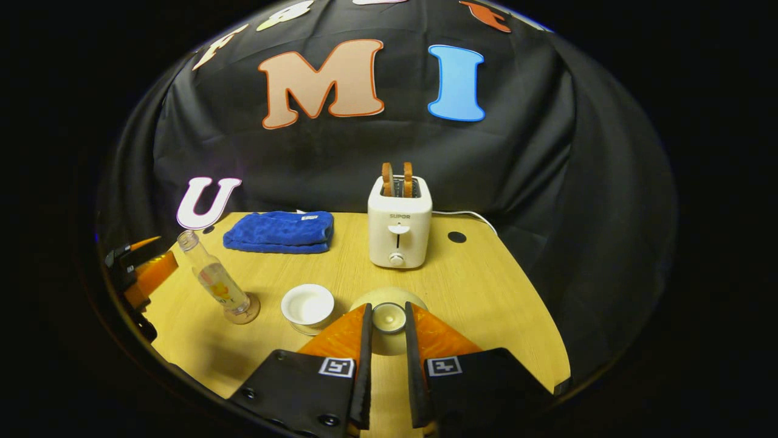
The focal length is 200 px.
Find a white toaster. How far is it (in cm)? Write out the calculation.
Location: (398, 215)
Edges: (368, 222), (430, 222)
Apparent size = 430 - 368 = 62 px
Physical size ≈ 11.8 cm
Distance = focal length · physical size / apparent size = 200 · 11.8 / 62 = 38.1 cm
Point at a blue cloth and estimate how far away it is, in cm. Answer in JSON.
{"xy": [276, 232], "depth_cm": 48.5}
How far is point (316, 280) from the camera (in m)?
0.391
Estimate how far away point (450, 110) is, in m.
0.443
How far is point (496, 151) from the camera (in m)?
0.483
